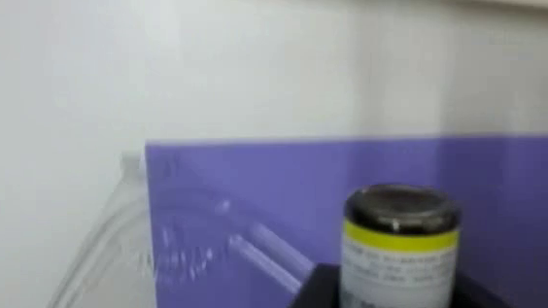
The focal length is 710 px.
What depth would a depth sensor at the camera report for the spot at x=100, y=16, in inches?
Answer: Around 11.5 in.
What depth would a depth sensor at the camera report for the spot at x=373, y=136, in inches?
Answer: Around 11.4 in.
What depth would a depth sensor at the camera report for the white-labelled bottle @ x=398, y=287, in inches?
Answer: Around 5.6 in.
What depth would a depth sensor at the camera report for the spot at x=136, y=238, in inches?
Answer: Around 12.2 in.
What depth would a depth sensor at the camera report for the spot at x=528, y=18, in inches?
Answer: Around 10.8 in.
What depth would a depth sensor at the camera report for the spot at x=298, y=189, in inches?
Answer: Around 11.7 in.
Say the depth of the spot at x=6, y=26. [inches]
Answer: Around 11.7 in.
